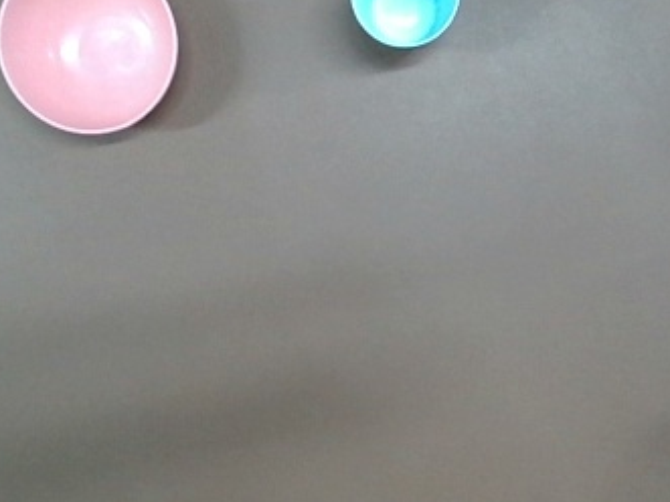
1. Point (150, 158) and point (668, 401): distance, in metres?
0.478 metres
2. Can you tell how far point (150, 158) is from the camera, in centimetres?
65.2 centimetres
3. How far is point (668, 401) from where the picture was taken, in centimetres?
64.3 centimetres
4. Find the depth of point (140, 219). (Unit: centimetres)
65.9 centimetres
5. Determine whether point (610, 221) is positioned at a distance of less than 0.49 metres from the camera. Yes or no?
No
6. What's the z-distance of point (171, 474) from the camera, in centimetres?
68.3 centimetres
